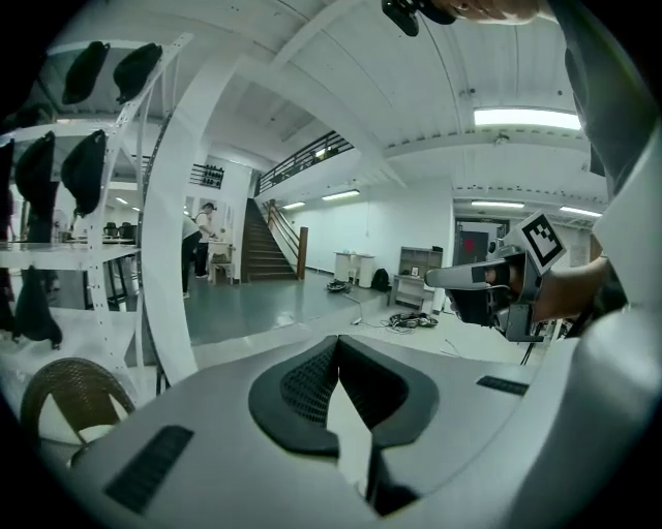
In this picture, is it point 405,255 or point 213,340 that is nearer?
point 213,340

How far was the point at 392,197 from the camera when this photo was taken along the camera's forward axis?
3.557 meters

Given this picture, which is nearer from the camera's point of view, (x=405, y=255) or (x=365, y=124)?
(x=365, y=124)

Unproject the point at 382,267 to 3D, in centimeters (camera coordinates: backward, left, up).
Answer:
(-369.8, -122.1, -11.1)

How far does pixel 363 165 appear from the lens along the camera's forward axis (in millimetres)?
2590

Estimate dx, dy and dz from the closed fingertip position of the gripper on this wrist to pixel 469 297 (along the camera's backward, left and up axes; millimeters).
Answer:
(-55, -172, 8)

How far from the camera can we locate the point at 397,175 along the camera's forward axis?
274.3 centimetres

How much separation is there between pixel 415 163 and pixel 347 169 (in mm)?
1365

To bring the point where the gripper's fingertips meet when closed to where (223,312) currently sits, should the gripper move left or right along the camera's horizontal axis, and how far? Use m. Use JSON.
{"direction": "left", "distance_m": 1.256}

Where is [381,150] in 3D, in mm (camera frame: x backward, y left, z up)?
(-2161, -799, 1828)

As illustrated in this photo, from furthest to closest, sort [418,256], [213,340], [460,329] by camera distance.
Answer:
1. [418,256]
2. [460,329]
3. [213,340]

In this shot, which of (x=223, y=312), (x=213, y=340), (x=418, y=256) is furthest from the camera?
(x=418, y=256)

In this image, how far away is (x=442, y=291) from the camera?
284.2 cm

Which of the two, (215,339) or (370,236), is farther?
(370,236)

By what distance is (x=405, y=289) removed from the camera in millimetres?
3260

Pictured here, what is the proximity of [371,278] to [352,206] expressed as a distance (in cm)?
216.4

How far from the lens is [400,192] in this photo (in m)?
3.410

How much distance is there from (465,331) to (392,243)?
7.804 ft

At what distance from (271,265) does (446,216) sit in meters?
4.095

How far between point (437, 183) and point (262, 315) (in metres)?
4.084

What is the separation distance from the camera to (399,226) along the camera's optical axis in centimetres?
343.4

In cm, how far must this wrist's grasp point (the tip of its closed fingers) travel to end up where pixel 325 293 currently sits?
278.8

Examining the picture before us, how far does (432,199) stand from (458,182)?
35.12 inches

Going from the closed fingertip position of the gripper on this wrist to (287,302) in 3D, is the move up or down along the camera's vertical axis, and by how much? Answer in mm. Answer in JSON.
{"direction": "down", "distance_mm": 521}

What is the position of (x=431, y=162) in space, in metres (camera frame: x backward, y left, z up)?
(-2.395, -1.910, 1.916)

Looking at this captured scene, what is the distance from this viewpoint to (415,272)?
124.02 inches

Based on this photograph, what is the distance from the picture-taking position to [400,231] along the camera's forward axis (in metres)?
3.419
